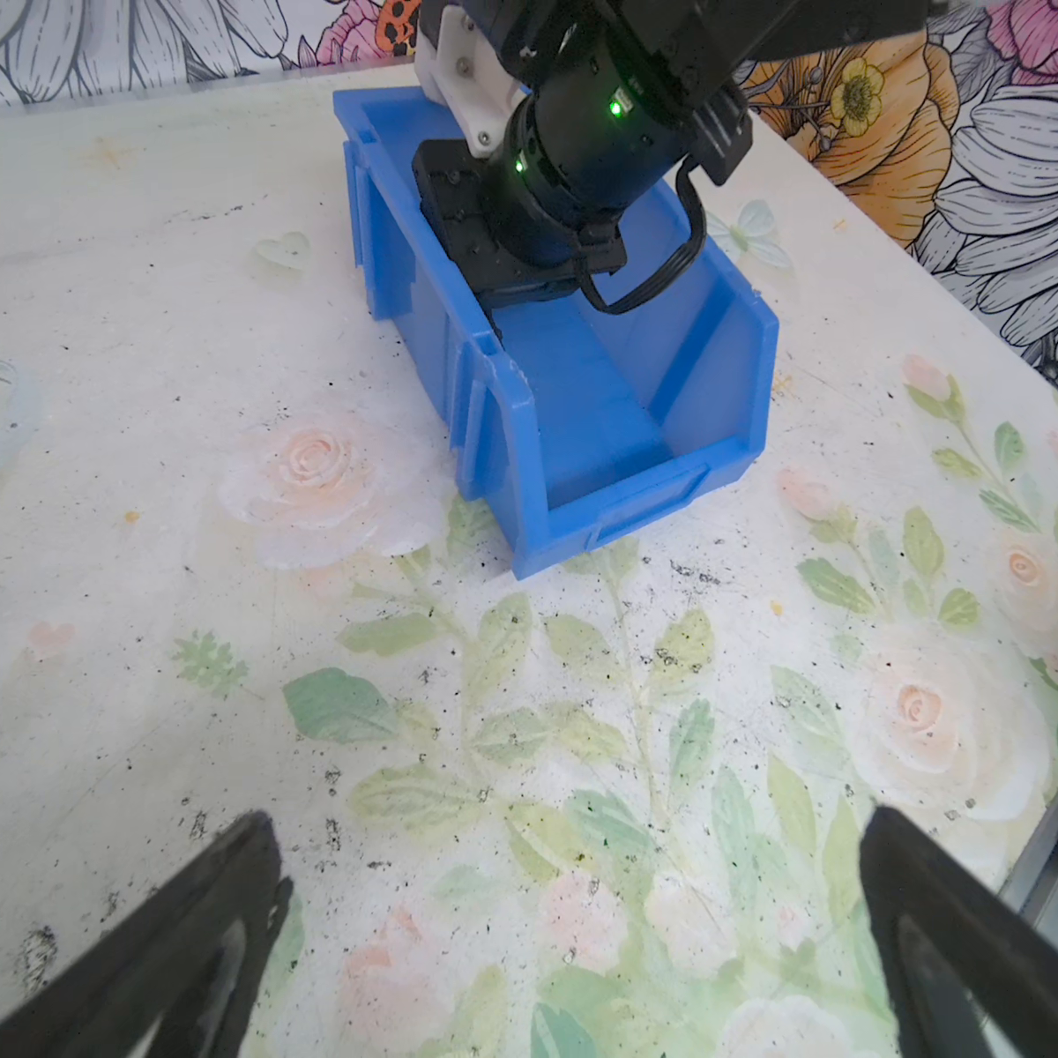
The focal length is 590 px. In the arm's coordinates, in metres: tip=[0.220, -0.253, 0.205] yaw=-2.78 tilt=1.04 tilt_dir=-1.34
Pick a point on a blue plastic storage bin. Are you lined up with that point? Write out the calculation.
Blue plastic storage bin: pixel (604, 416)
Spot straight below the gripper: (473, 892)
Offset right in the picture ≈ 0.063 m
Offset up in the picture ≈ 0.249 m
Picture right, in the arm's axes = (cos(yaw), sin(yaw)) = (cos(-2.78), sin(-2.78)) = (-0.935, -0.354)
Picture up, in the arm's axes = (-sin(yaw), cos(yaw)) = (0.354, -0.935)
Move = offset right · picture right + offset up · picture up = 0.063 · (-0.935, -0.354) + 0.249 · (0.354, -0.935) = (0.029, -0.255) m
Goal = tip + move = (0.220, -0.253) + (0.029, -0.255) = (0.249, -0.508) m
Distance to move = √(0.029² + (-0.255)²) = 0.257 m
Lined up (within 0.02 m)? 0.257 ≥ 0.02, so no
